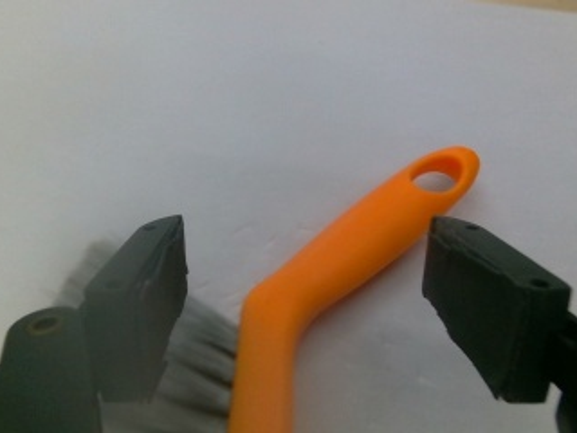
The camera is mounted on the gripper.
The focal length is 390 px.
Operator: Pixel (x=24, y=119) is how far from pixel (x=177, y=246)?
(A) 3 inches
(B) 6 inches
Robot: B
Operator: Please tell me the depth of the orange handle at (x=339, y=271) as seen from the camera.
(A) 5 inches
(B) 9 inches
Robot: A
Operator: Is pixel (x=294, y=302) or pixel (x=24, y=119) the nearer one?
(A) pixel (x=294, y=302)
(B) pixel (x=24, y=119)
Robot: A
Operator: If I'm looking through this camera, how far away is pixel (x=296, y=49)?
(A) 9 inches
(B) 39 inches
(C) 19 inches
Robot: A
